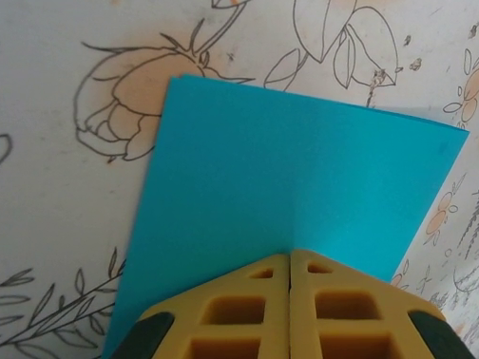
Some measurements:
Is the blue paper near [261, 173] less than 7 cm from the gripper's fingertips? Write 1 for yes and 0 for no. 1
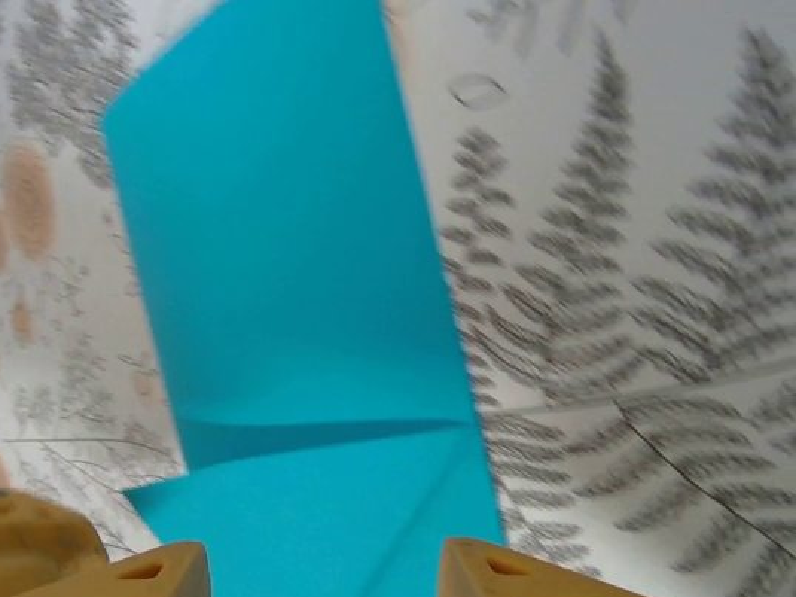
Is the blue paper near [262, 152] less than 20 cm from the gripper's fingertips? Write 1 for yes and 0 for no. 1
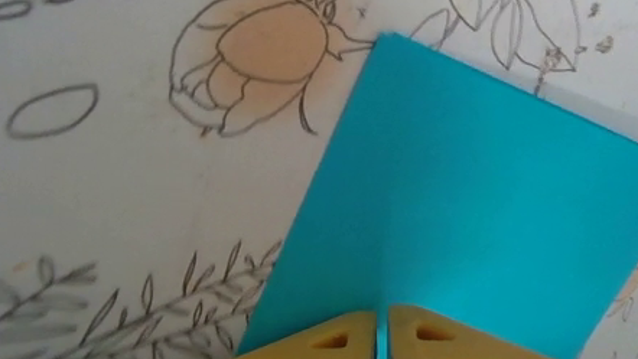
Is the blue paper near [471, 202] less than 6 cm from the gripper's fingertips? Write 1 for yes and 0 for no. 1
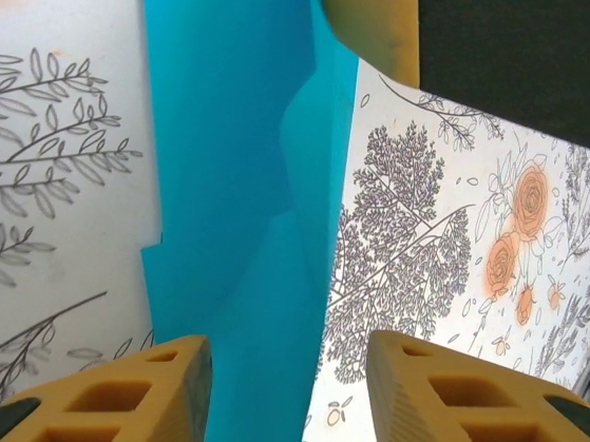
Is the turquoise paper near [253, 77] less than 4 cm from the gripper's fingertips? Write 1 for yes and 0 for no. 0
